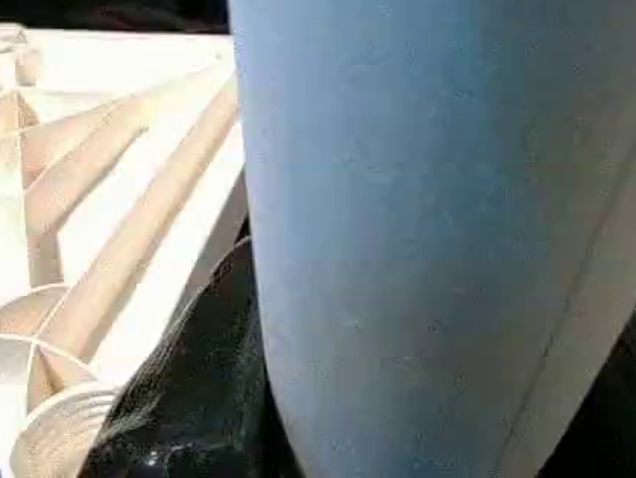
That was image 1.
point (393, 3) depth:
4.0 cm
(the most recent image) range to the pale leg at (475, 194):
4.6 cm
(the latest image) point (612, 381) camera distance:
7.0 cm
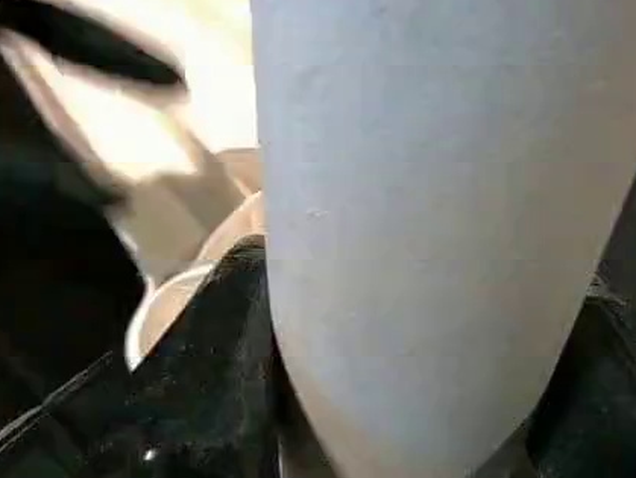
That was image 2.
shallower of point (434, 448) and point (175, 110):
point (434, 448)
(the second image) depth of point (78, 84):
32.3 cm
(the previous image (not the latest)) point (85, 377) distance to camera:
21.7 cm
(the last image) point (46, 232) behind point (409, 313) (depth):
19.8 cm
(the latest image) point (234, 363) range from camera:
7.0 cm
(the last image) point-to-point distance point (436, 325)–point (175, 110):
24.8 cm
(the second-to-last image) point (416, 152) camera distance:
4.5 cm
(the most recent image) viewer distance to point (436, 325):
6.4 cm
